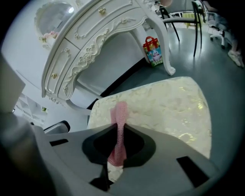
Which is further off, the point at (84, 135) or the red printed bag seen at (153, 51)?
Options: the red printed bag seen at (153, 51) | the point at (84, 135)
the red printed bag seen at (153, 51)
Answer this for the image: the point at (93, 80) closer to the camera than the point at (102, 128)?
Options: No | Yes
No
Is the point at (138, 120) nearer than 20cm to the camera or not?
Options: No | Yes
Yes
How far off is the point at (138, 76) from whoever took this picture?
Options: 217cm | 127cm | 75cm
75cm
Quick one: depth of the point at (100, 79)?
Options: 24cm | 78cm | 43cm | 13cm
78cm
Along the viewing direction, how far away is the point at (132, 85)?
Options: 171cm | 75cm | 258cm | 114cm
75cm
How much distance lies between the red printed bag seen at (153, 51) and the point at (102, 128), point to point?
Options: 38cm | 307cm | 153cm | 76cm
76cm
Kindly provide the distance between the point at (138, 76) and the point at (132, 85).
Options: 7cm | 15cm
15cm
